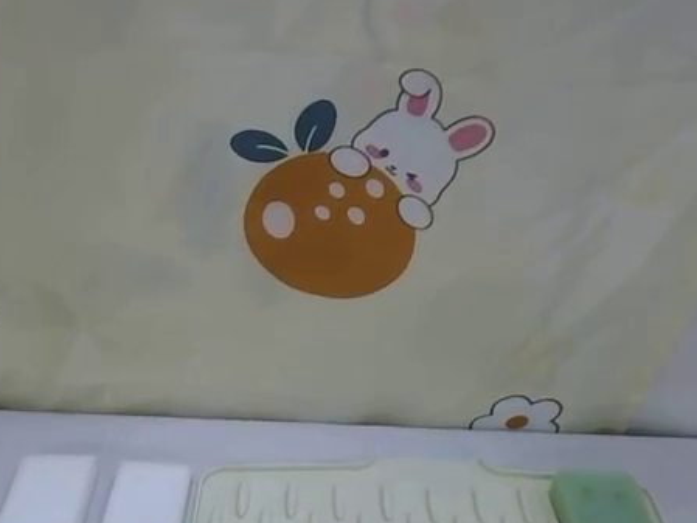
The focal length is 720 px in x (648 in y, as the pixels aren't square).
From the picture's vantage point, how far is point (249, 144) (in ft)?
1.790

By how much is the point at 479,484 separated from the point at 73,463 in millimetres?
352

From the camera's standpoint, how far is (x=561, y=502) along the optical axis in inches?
22.86

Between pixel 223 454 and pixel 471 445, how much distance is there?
232 mm

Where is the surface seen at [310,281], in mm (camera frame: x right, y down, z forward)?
(-30, 20, 597)

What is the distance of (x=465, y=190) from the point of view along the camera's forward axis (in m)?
0.530

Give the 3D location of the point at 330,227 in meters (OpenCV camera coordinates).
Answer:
(-0.013, -0.027, 0.572)

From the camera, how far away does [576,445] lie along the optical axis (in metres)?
0.692

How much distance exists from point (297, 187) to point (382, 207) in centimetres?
6.5

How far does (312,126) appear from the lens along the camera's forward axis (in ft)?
1.756

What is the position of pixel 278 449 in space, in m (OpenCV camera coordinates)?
(-0.064, 0.191, 0.644)

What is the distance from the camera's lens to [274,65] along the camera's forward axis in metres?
0.515

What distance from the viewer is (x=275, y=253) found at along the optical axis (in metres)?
0.588

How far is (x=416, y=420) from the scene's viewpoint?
2.218ft

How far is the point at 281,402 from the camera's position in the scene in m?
0.670
